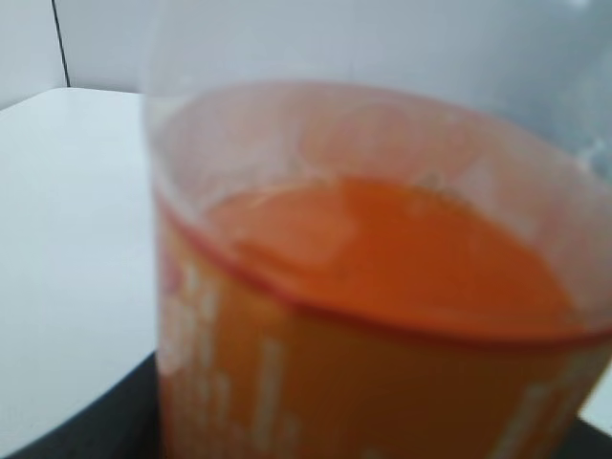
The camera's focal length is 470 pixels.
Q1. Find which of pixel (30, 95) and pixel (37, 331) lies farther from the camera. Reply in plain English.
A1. The more distant is pixel (30, 95).

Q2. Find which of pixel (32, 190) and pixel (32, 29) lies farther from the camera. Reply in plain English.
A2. The more distant is pixel (32, 29).

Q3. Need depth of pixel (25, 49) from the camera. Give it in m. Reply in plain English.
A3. Its depth is about 0.599 metres.

